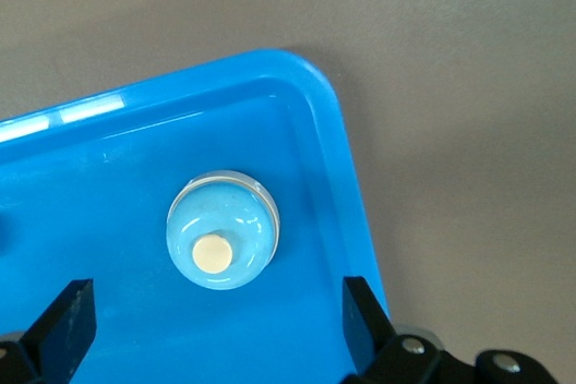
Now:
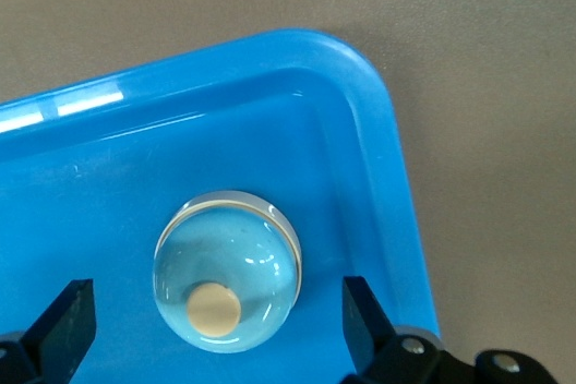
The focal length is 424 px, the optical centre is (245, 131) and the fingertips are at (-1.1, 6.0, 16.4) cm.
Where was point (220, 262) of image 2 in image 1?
[217, 220]
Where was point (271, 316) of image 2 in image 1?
[255, 261]
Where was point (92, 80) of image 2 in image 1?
[115, 89]
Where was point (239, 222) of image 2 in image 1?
[230, 191]
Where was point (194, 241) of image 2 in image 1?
[197, 207]
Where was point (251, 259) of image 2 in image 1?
[240, 219]
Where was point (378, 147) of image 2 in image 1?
[330, 136]
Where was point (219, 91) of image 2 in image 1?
[213, 95]
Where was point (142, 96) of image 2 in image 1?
[154, 100]
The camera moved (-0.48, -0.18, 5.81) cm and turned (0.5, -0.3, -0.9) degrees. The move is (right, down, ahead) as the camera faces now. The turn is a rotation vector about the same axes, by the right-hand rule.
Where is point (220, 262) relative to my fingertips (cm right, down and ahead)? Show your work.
Match in image 1: (217, 220)
Lens distortion: small
Corrected for the turn = (217, 220) rotated by (-0.5, 0.3, 0.9) degrees = (218, 223)
Parallax in y = 223 - 262 = -39 px
Pixels from centre = 223 - 131 = 92 px
Depth = (focal length * move down - pixels from centre * move ahead) / parallax = (424 * (-0.18) - 92 * 5.81) / (-39) = (-76.32 - 534.52) / (-39) = -610.84 / (-39) = 15.7 cm
Right of the camera = (x - centre x) * depth / focal length = (220 - 245) * 15.7 / 424 = -0.9 cm
Down from the camera = (y - centre y) * depth / focal length = (262 - 131) * 15.7 / 424 = 4.9 cm
From the fingertips = (right, down, depth) - fingertips = (-0.9, 4.9, 15.7) - (-1.1, 6.0, 16.4) = (0.2, -1.1, -0.7) cm
Would the fingertips close on that exact spot? maybe
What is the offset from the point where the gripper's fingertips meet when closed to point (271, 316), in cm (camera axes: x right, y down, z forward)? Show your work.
Match in image 1: (255, 261)
Lens distortion: small
Corrected for the turn = (255, 261) rotated by (-0.5, 0.3, 0.9) degrees = (255, 265)
Parallax in y = 265 - 316 = -51 px
Pixels from centre = 265 - 131 = 134 px
Depth = (focal length * move down - pixels from centre * move ahead) / parallax = (424 * (-0.18) - 134 * 5.81) / (-51) = (-76.32 - 778.54) / (-51) = -854.86 / (-51) = 16.8 cm
Right of the camera = (x - centre x) * depth / focal length = (271 - 245) * 16.8 / 424 = 1.0 cm
Down from the camera = (y - centre y) * depth / focal length = (316 - 131) * 16.8 / 424 = 7.3 cm
From the fingertips = (right, down, depth) - fingertips = (1.0, 7.3, 16.8) - (-1.1, 6.0, 16.4) = (2.1, 1.3, 0.4) cm
Would the fingertips close on that exact spot? maybe
